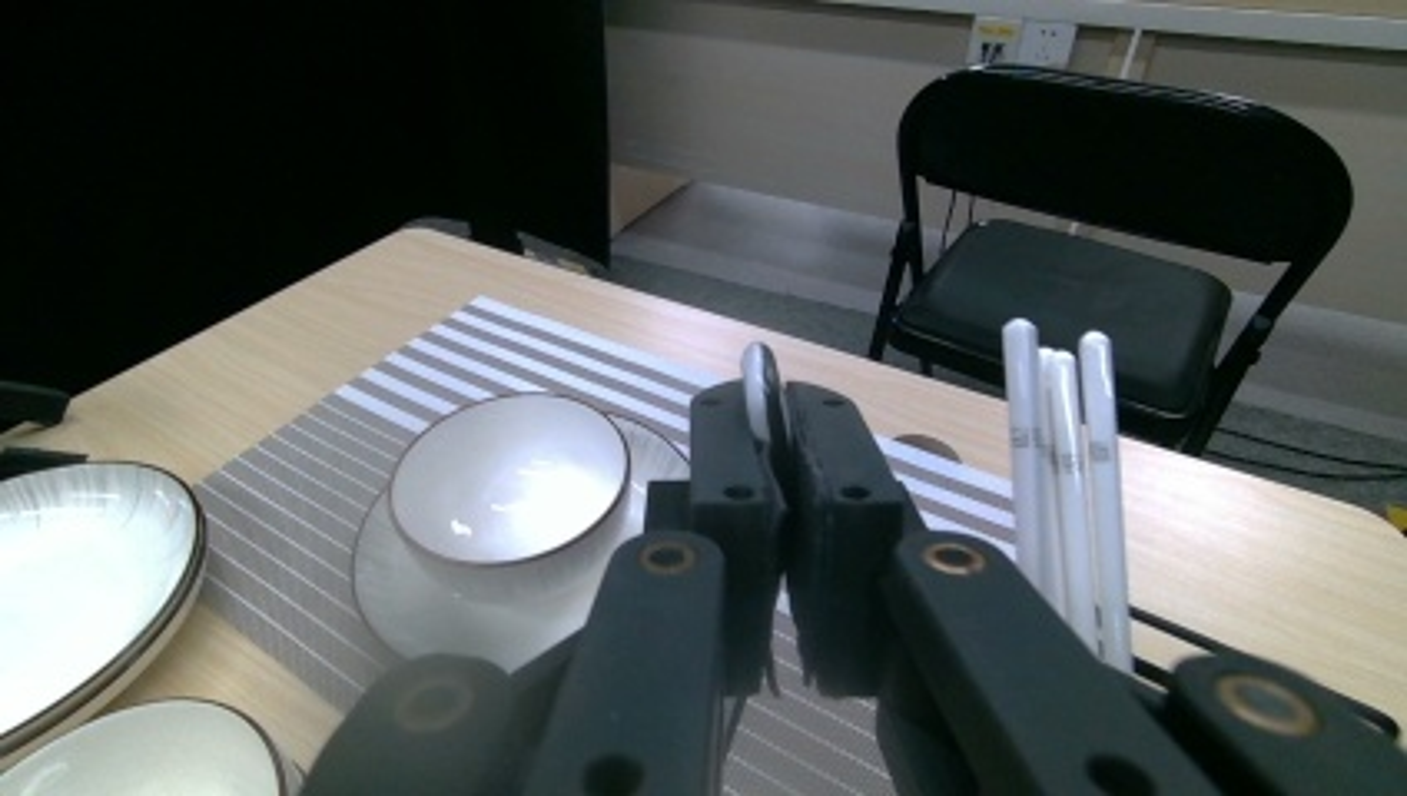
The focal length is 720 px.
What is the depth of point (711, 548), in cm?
7.2
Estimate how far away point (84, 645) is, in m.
0.351
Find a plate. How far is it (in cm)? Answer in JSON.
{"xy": [426, 608], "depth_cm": 36.4}
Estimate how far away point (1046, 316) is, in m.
0.980
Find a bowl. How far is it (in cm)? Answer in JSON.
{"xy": [509, 472], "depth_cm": 37.6}
